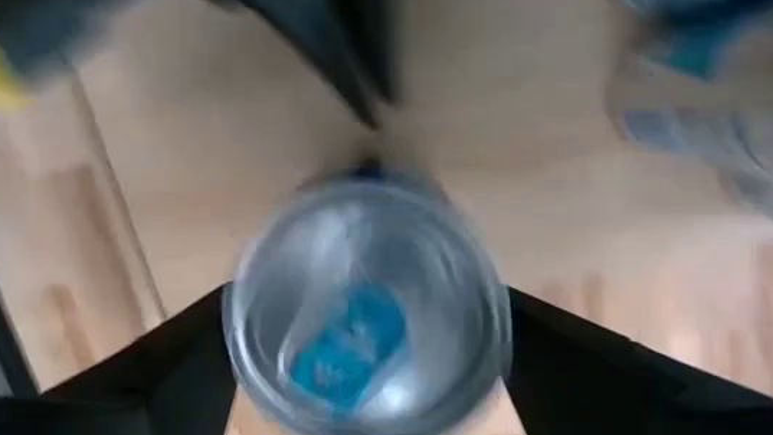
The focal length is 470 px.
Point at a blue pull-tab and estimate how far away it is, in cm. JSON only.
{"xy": [336, 365], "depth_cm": 8.3}
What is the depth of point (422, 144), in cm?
20.6
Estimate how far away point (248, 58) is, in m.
0.206
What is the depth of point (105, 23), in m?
0.209
